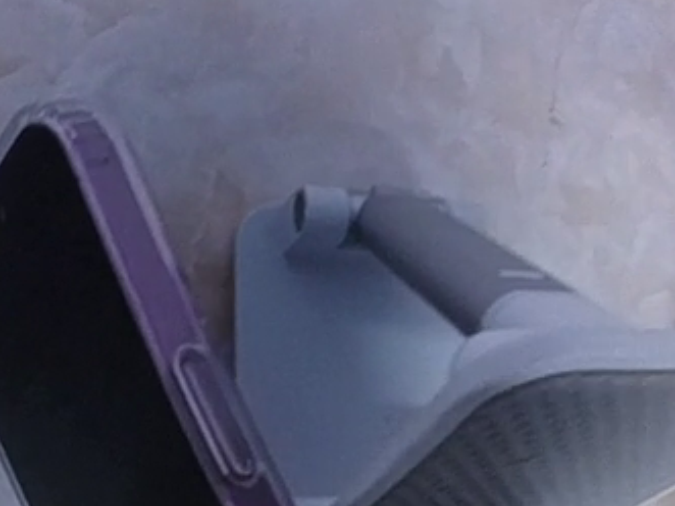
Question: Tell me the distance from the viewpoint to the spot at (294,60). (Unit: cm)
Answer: 19.2 cm.

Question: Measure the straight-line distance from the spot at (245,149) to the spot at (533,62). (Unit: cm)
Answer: 9.8 cm.

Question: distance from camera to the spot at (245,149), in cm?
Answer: 18.1 cm.

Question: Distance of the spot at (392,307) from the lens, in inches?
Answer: 7.0 in.

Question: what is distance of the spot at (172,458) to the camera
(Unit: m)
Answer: 0.096 m.

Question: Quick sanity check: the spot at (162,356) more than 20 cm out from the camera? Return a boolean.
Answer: False

